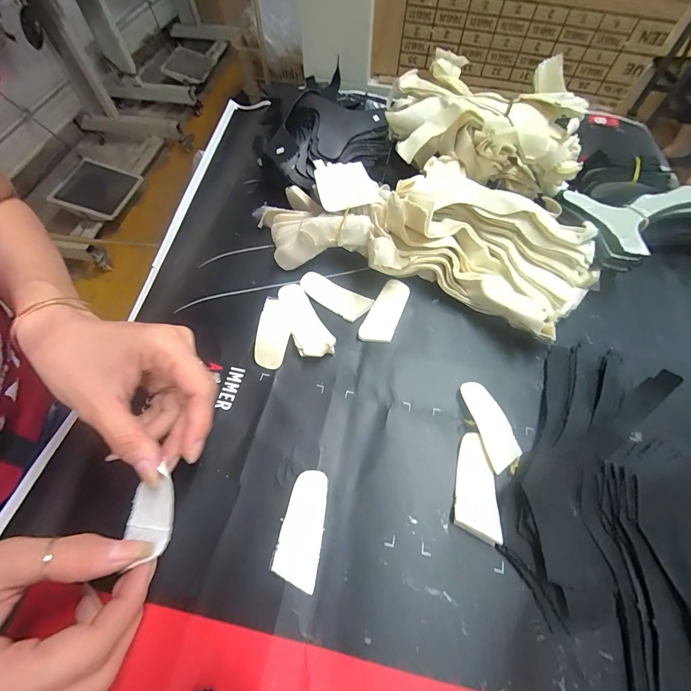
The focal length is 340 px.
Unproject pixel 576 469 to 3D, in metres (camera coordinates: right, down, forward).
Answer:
(0.163, 0.087, 0.233)

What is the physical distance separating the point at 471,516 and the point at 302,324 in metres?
0.192

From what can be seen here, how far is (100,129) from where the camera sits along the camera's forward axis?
1.557 meters

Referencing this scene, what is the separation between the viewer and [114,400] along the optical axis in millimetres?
196

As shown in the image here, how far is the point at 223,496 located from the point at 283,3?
1.437 m

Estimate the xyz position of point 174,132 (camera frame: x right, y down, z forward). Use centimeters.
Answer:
(-75.8, -94.3, 151.1)

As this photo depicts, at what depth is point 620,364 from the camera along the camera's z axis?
281 mm

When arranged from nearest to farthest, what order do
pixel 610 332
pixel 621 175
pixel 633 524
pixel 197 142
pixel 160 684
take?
pixel 160 684, pixel 633 524, pixel 610 332, pixel 621 175, pixel 197 142

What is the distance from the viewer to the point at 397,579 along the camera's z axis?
8.27 inches

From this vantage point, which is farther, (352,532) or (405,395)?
(405,395)

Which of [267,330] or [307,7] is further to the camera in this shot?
[307,7]

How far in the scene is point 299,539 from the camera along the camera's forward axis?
0.722ft

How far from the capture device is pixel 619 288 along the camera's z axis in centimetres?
31.6

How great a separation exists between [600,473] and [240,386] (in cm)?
27.5

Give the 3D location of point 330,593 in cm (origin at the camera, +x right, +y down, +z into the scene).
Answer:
(-0.9, 15.5, 20.7)

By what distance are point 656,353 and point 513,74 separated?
431mm

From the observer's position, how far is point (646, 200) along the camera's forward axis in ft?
1.092

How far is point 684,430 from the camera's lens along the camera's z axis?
0.254 meters

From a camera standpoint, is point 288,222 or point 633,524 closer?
point 633,524

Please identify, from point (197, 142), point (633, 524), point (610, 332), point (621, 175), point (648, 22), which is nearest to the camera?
point (633, 524)

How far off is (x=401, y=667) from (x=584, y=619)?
11.3cm

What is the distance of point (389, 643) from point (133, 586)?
5.76 inches

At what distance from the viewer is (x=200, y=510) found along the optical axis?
22.7 cm
